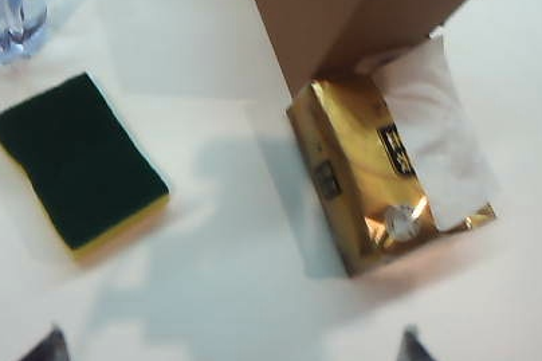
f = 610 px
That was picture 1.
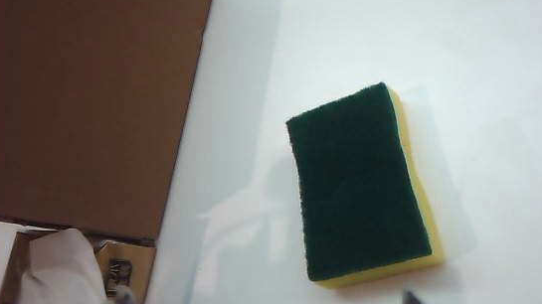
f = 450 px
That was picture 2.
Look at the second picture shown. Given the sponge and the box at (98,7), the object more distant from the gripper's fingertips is the box.
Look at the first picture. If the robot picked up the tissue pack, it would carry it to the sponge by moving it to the left in the frame.
